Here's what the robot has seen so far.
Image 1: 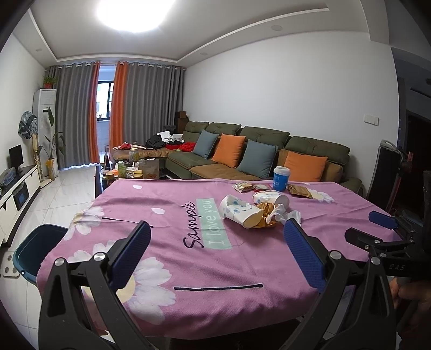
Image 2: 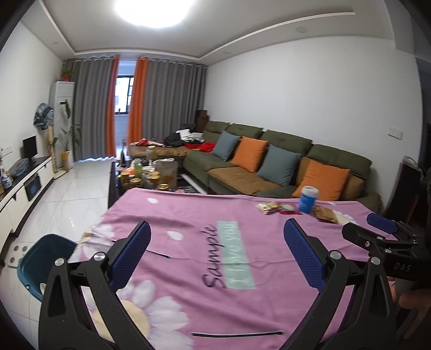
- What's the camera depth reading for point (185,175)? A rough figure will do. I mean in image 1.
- Roughly 7 ft from the viewpoint.
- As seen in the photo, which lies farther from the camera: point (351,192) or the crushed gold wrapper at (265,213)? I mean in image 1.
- Point (351,192), I'd say.
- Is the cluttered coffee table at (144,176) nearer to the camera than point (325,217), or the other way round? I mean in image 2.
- Point (325,217).
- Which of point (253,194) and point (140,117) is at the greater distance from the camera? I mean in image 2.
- Point (140,117) is deeper.
